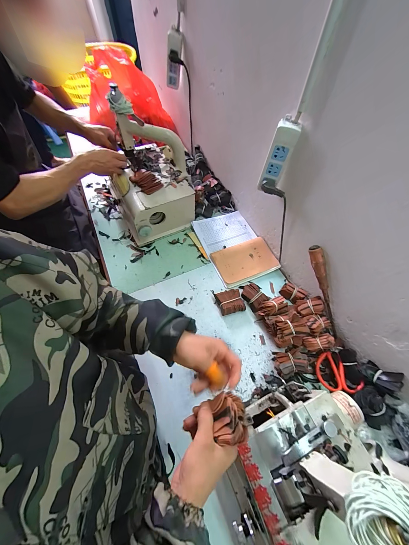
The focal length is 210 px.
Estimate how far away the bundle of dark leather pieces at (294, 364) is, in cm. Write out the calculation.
Edge pixels: (273, 364), (310, 364)
True span across the view: about 9.6 cm
Apparent span = 310 - 273 = 37 px
Depth = focal length * true span / apparent span = 210 * 9.6 / 37 = 54.5 cm
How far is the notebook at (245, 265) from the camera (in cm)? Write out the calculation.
Edge pixels: (217, 271), (270, 250)
True span across the view: about 19.9 cm
Apparent span = sqrt((270 - 217)^2 + (271 - 250)^2) = 57 px
Depth = focal length * true span / apparent span = 210 * 19.9 / 57 = 73.3 cm
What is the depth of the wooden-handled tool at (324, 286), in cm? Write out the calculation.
Edge pixels: (316, 245), (335, 338)
True span across the view: about 25.8 cm
Apparent span = sqrt((335 - 316)^2 + (338 - 245)^2) = 95 px
Depth = focal length * true span / apparent span = 210 * 25.8 / 95 = 57.0 cm
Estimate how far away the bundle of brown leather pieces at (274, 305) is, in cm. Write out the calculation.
Edge pixels: (257, 313), (287, 301)
True span across the view: about 9.6 cm
Apparent span = sqrt((287 - 257)^2 + (313 - 301)^2) = 32 px
Depth = focal length * true span / apparent span = 210 * 9.6 / 32 = 63.0 cm
